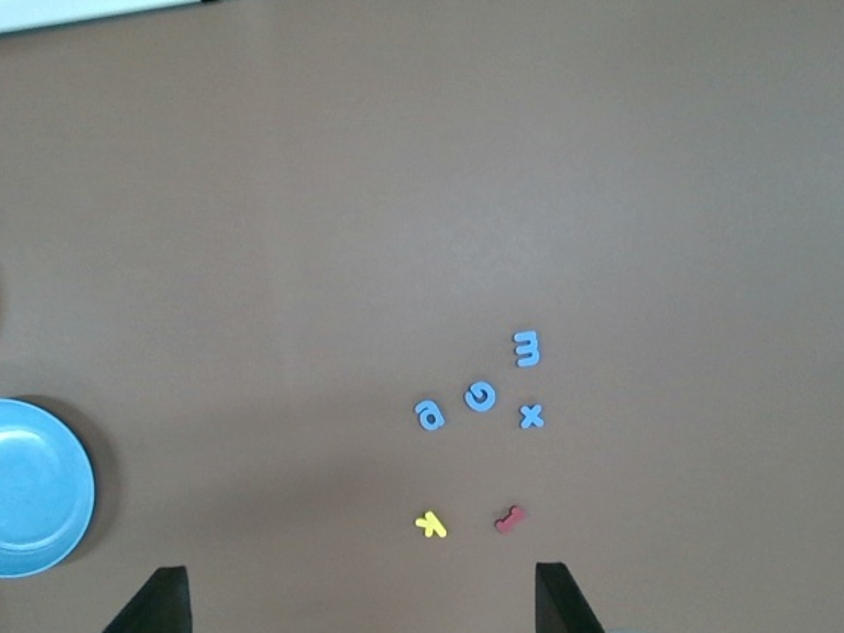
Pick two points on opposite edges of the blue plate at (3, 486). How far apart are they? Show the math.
Actual size ≈ 19.7 cm
Edges: (3, 399), (3, 577)
Apparent size = 577 − 399 = 178 px
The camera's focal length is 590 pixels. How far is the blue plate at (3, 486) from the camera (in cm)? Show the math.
Distance from the camera = focal length × actual size / apparent size = 590 × 19.7 / 178 = 65.3 cm
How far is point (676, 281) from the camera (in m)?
0.631
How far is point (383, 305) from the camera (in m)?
0.636
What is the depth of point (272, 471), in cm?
65.2
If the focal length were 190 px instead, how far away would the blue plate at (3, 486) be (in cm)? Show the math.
Distance from the camera = focal length × actual size / apparent size = 190 × 19.7 / 178 = 21.0 cm
